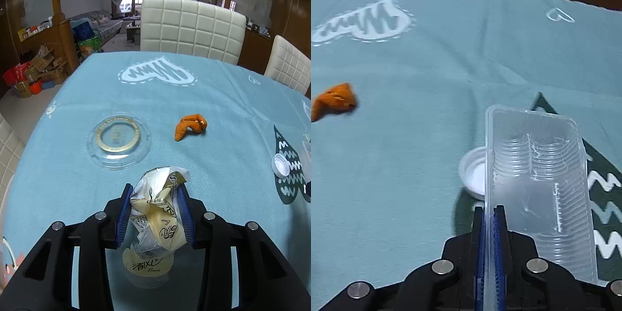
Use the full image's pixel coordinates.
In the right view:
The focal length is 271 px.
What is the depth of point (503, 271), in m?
0.08
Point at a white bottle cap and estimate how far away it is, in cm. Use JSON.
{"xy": [474, 174], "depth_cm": 19.0}
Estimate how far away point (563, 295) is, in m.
0.07
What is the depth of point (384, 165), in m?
0.20
